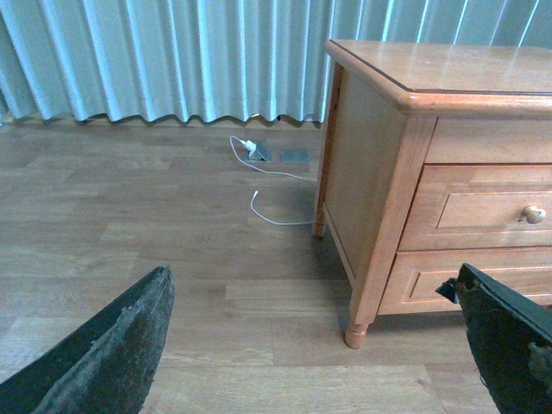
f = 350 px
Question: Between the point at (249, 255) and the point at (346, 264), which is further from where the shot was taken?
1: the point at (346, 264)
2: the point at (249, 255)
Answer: 2

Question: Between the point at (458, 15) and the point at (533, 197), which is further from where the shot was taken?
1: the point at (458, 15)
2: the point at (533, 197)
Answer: 1

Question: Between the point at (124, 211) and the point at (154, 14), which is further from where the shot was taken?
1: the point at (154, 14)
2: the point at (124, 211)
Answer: 1

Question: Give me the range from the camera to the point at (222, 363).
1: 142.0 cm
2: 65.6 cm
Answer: 2

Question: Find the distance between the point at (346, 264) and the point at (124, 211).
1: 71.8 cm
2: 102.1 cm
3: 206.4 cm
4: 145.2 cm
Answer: 1

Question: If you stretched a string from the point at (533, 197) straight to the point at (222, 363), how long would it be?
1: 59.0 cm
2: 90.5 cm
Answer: 1

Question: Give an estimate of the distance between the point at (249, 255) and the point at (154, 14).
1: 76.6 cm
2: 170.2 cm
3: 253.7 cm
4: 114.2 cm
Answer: 4

